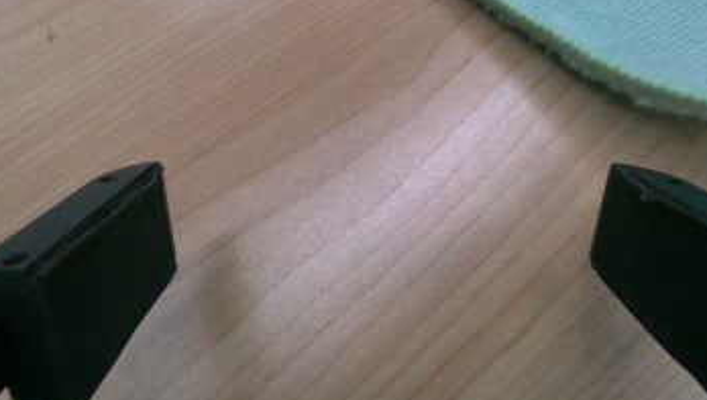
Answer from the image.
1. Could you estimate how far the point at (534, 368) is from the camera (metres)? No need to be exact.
0.10
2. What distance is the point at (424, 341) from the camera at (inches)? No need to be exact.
4
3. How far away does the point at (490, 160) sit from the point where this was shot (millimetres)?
117
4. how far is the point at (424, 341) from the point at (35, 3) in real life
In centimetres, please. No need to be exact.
16
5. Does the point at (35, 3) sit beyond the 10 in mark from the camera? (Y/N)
N
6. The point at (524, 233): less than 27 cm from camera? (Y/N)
Y
